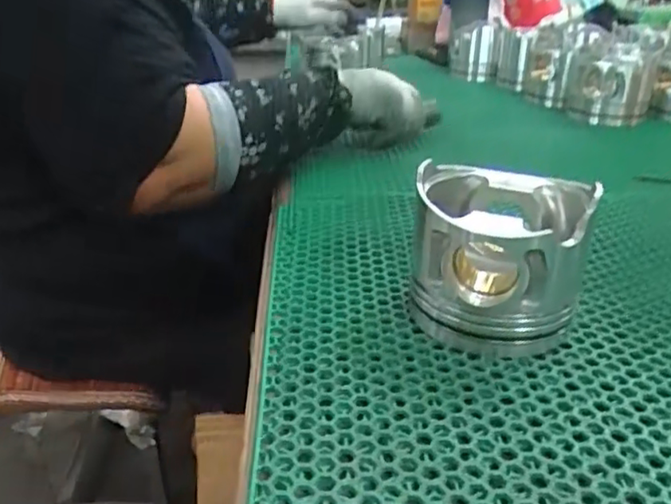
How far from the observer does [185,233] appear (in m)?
0.721

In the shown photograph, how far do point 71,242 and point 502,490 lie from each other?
1.772ft

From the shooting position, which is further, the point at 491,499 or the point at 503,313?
the point at 503,313

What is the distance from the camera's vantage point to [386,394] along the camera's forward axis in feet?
1.186

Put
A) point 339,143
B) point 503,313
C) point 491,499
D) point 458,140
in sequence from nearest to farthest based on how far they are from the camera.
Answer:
point 491,499 < point 503,313 < point 339,143 < point 458,140

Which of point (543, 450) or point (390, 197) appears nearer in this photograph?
point (543, 450)

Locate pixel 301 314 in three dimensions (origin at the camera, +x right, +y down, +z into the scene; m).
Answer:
(-0.024, 0.044, 0.436)

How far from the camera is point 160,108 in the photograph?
1.759 ft

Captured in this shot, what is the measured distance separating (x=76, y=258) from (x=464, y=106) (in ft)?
1.796

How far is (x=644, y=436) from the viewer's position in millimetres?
328

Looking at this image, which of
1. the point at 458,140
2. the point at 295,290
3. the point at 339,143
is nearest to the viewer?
the point at 295,290

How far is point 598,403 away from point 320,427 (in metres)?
0.159

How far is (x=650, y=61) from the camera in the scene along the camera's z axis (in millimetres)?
914

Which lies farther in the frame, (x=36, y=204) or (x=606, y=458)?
(x=36, y=204)

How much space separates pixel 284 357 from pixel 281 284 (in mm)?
95

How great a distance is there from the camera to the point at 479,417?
0.343 m

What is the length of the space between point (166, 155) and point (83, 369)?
41.5 centimetres

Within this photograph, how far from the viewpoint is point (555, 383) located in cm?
36.8

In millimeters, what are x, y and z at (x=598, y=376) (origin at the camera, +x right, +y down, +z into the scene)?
(159, 75, 375)

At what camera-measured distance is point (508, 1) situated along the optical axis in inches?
51.31

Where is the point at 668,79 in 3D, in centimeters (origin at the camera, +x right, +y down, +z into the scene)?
(47.5, -24.6, 88.2)

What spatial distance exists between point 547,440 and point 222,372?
0.524 meters

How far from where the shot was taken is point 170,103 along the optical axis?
0.543 meters
